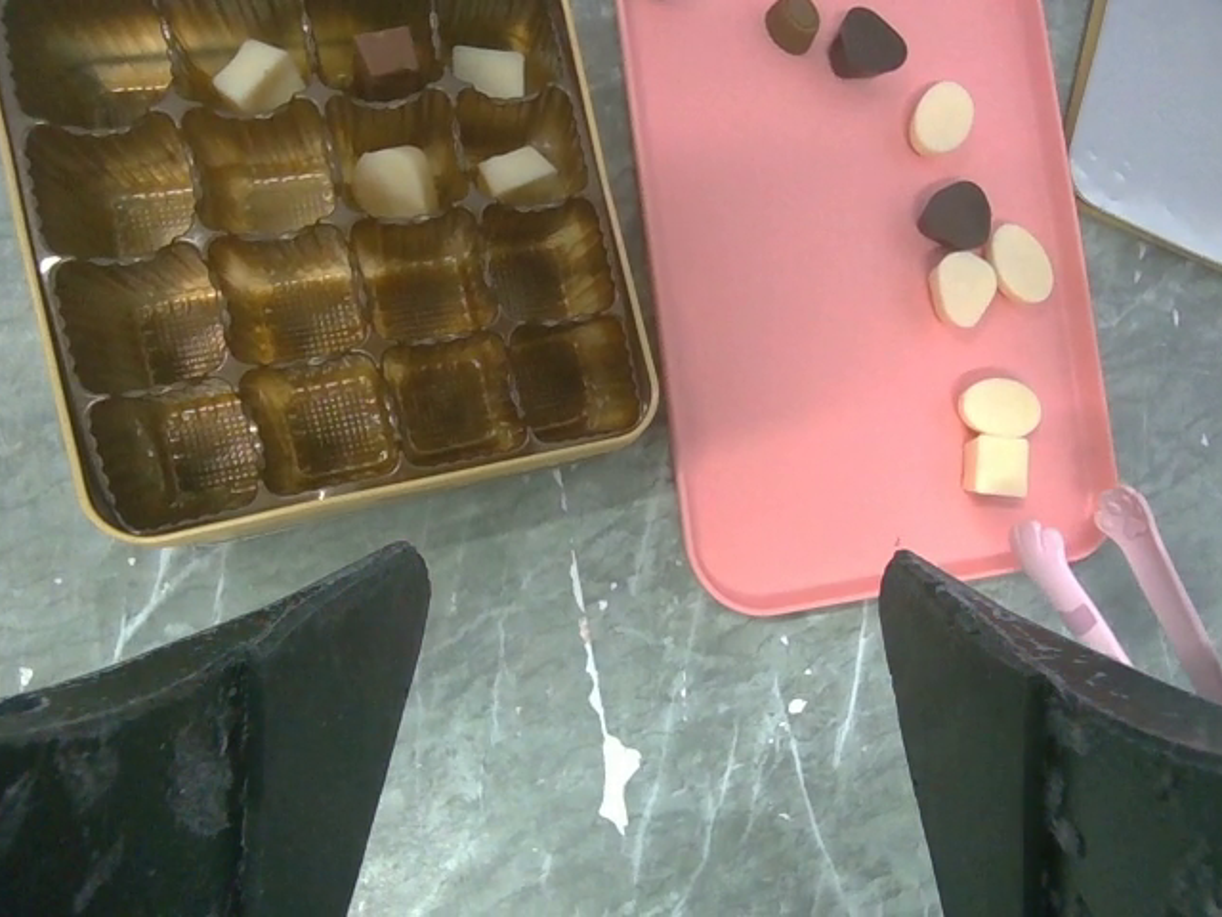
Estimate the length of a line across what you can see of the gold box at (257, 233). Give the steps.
Real size ~ 18.2 cm
Edge pixels: (30, 284), (598, 158)
Size in pixels = sqrt((598 - 30)**2 + (284 - 158)**2) = 582 px
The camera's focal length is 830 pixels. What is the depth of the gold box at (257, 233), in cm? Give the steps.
Distance from the camera = focal length * real size / size in pixels = 830 * 18.2 / 582 = 26.0 cm
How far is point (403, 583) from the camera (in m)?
0.137
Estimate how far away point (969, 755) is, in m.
0.103
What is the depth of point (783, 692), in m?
0.356
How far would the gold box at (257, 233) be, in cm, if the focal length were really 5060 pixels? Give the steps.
Distance from the camera = focal length * real size / size in pixels = 5060 * 18.2 / 582 = 158.2 cm
